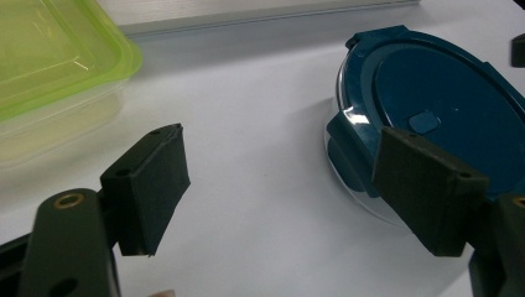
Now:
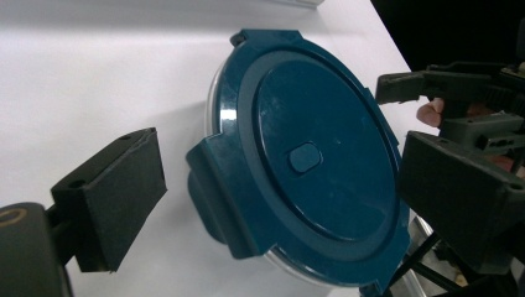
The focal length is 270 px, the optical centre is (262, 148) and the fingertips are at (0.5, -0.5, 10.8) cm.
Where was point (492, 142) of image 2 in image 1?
out of view
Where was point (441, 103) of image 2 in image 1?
out of view
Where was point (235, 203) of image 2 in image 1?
[370, 152]
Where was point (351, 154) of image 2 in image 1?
[471, 118]
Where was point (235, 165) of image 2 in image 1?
[365, 127]
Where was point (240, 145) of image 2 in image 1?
[367, 114]
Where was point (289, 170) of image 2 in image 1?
[409, 131]
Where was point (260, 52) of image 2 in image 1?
[372, 48]
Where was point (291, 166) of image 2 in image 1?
[411, 129]
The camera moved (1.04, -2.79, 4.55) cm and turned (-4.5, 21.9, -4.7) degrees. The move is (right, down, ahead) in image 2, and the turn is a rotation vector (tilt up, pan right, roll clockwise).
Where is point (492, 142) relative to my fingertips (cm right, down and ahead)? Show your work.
Match in image 1: out of view, so can't triangulate
Estimated depth ~ 15.0 cm
Right of the camera = (x - centre x) * depth / focal length = (492 - 262) * 15.0 / 270 = 12.8 cm
Down from the camera = (y - centre y) * depth / focal length = (142 - 148) * 15.0 / 270 = -0.3 cm
Offset = (right, down, depth) - fingertips = (12.8, -0.3, 15.0) - (0.5, -0.5, 10.8) = (12.3, 0.2, 4.2) cm
Would closing now pinch that exact spot? no
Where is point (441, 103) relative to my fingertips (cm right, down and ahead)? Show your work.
Match in image 1: out of view, so can't triangulate
Estimated depth ~ 23.4 cm
Right of the camera ~ 15.7 cm
Down from the camera ~ -4.0 cm
Offset = (right, down, depth) - fingertips = (15.7, -4.0, 23.4) - (0.5, -0.5, 10.8) = (15.2, -3.5, 12.6) cm
Would closing now pinch that exact spot? no
